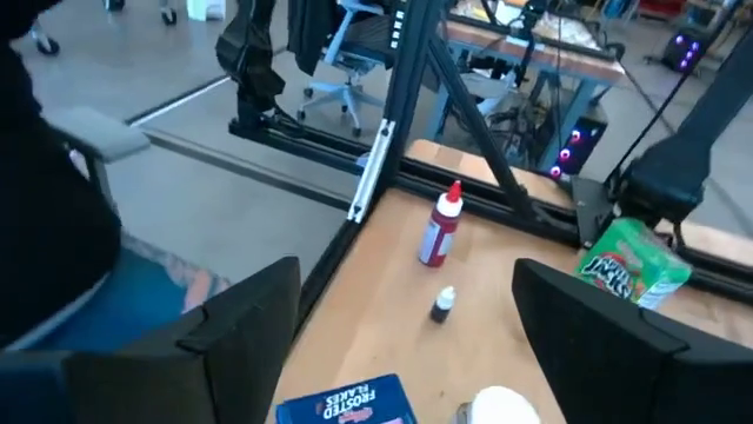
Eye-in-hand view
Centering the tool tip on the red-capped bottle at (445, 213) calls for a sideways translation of 7.0 cm right.
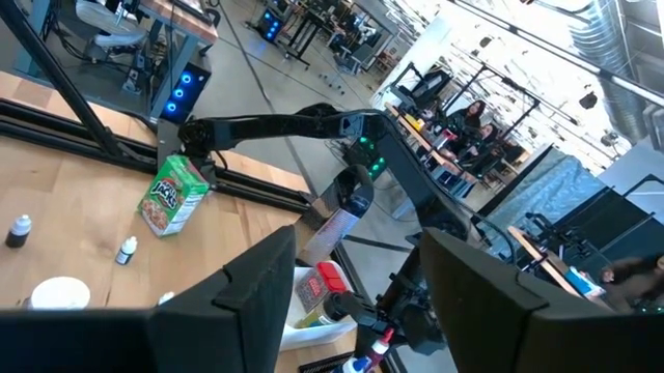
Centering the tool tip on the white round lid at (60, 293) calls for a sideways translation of 26.7 cm left.
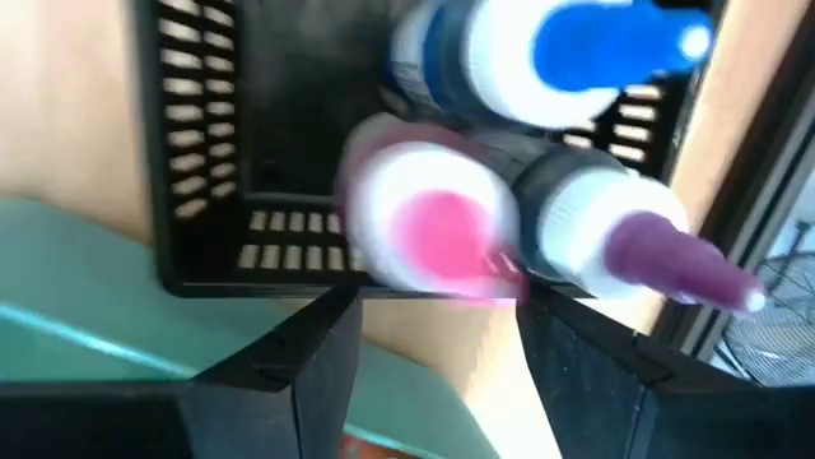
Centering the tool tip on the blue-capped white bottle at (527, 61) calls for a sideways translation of 1.0 cm right.
